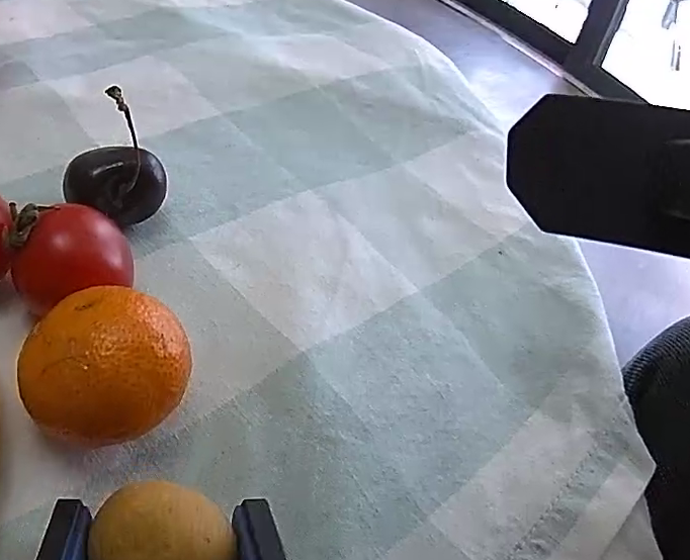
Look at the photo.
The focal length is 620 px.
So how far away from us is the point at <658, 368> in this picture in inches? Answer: about 7.5 in
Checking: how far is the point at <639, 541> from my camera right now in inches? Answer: about 5.8 in
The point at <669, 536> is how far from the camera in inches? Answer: about 5.8 in
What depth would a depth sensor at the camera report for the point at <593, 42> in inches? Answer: about 74.6 in
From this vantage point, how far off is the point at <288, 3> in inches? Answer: about 13.8 in
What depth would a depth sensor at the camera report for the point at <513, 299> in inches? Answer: about 8.1 in
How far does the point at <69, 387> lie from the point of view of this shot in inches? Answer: about 4.4 in
